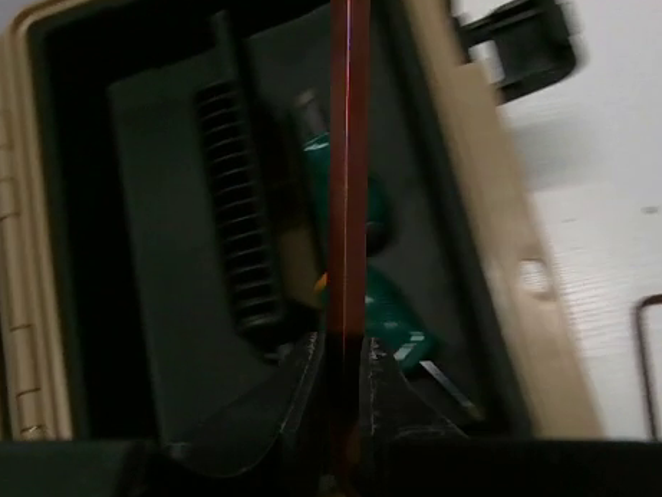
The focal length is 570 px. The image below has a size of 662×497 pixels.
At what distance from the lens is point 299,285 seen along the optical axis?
0.275 m

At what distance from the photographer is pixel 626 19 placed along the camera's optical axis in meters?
0.427

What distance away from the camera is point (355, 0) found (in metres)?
0.134

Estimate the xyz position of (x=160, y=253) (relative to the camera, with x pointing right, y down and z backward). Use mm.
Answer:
(-96, 3, -327)

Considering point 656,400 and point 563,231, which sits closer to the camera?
point 656,400

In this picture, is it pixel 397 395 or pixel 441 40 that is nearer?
pixel 397 395

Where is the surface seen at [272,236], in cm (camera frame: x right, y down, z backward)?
(-2.6, -0.5, -26.1)

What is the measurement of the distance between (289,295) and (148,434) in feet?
0.369

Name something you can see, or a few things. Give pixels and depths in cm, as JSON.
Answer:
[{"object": "thin reddish rod", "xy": [349, 151], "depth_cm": 13.6}]

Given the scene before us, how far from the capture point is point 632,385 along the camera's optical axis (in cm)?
36.3

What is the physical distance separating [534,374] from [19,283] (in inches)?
9.70

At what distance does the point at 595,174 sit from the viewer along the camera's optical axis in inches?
15.90

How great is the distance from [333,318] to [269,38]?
0.243 meters

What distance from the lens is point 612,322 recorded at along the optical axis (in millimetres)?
376

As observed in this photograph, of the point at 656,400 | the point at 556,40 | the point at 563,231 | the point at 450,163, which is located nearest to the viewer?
the point at 450,163

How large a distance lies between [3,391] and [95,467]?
0.915 ft

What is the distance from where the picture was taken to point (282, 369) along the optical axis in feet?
0.380

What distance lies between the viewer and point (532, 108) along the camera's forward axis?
16.85 inches
